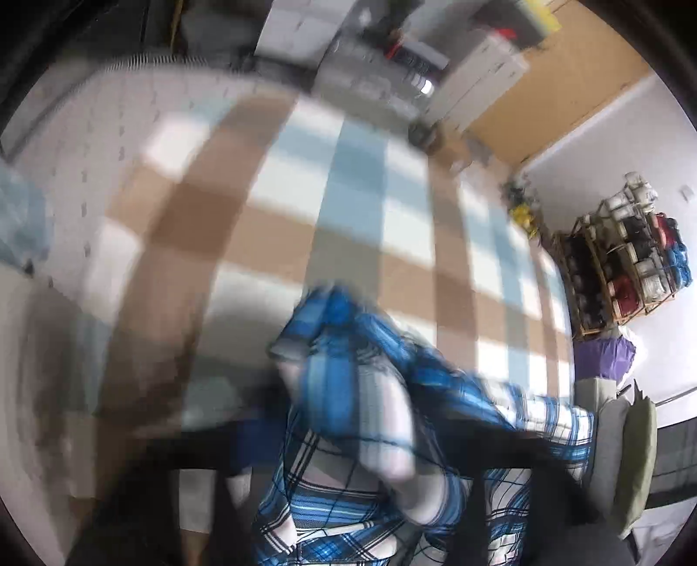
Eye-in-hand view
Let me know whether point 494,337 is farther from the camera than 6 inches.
yes
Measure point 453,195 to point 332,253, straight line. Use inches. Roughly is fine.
9
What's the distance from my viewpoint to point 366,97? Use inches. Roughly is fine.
35
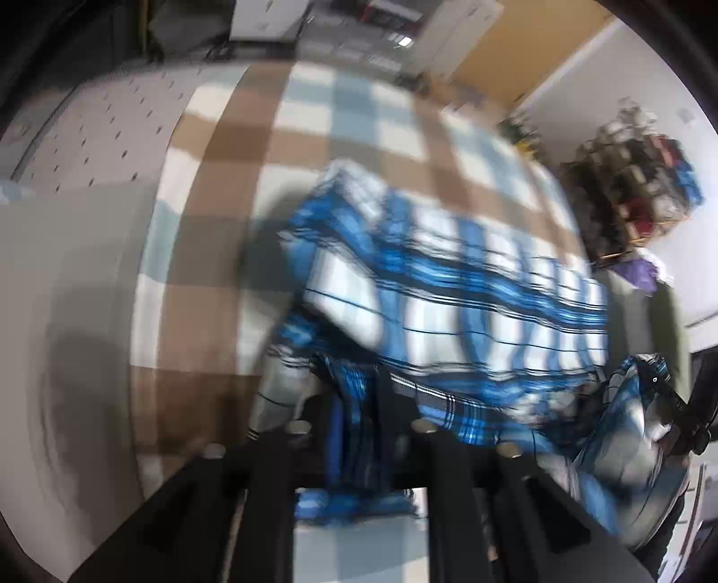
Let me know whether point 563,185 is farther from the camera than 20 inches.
yes
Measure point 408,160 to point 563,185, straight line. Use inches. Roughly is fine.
58
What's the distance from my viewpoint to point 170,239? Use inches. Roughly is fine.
7
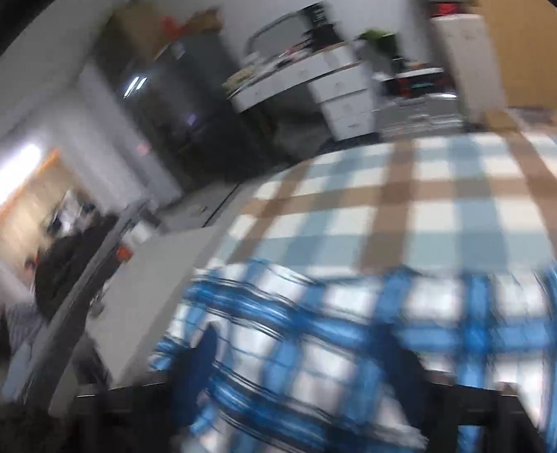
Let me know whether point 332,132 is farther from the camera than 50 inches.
yes
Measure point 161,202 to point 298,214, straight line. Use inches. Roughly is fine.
117
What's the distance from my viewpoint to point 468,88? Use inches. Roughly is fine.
36
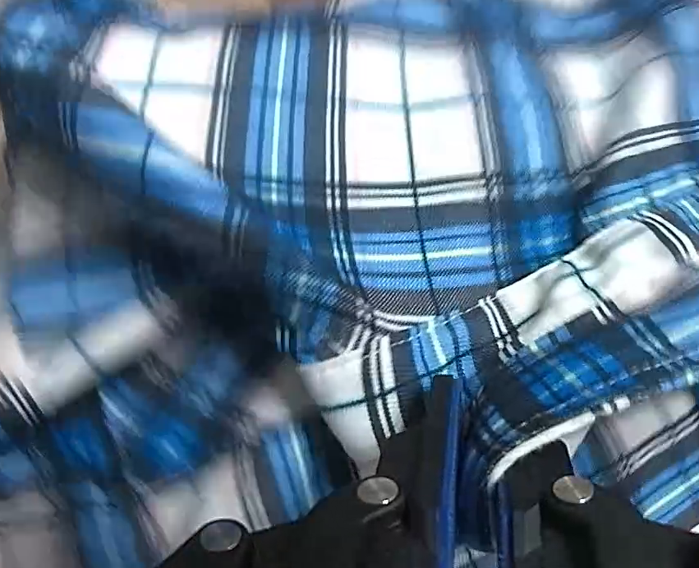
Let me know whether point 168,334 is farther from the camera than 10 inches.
no
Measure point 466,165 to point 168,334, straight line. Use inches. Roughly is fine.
4
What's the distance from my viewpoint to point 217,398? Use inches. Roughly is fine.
6
